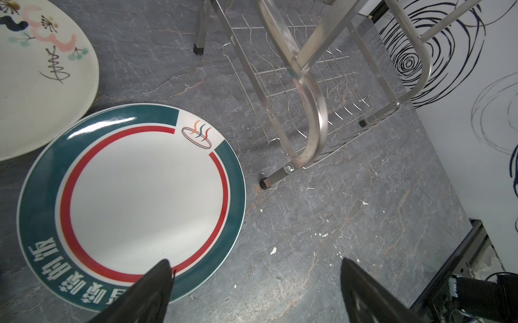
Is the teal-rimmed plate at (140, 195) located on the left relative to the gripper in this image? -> Yes
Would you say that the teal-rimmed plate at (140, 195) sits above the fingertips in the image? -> Yes
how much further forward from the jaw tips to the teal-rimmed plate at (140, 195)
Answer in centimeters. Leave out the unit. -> 11
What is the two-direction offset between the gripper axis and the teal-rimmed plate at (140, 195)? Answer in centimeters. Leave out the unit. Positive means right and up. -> -13, -3
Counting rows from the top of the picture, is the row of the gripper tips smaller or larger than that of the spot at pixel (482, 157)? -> Larger
